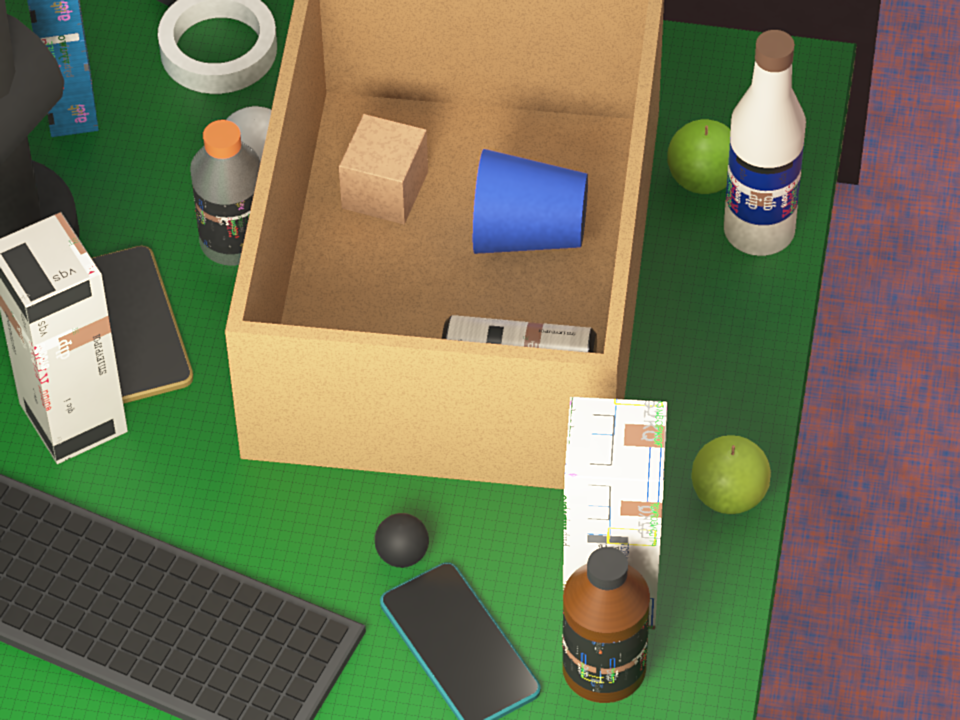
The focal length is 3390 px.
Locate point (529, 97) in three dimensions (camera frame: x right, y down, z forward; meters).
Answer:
(0.043, -0.226, 2.923)

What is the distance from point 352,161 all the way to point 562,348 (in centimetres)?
26.6

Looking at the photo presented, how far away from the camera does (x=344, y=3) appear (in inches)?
112.43

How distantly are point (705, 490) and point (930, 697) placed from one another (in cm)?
74.1

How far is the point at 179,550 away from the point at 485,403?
268 mm

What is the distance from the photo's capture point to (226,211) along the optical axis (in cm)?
278.5

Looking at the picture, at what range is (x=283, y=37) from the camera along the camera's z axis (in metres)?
2.994

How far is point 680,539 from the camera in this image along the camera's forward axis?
2.674m

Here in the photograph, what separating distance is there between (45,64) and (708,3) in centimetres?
100.0

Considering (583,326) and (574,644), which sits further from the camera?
(583,326)

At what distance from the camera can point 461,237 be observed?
9.364 feet

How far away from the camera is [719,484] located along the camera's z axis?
2.648 meters

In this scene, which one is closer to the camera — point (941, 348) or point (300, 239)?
point (300, 239)

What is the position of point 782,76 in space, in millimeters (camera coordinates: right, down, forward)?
(239, -224, 2686)

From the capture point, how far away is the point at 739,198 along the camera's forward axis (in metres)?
2.795

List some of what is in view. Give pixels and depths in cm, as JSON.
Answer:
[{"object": "bottle", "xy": [605, 627], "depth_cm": 250.4}]

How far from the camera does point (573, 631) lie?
2.526 m

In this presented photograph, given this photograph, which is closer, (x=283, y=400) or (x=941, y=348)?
(x=283, y=400)
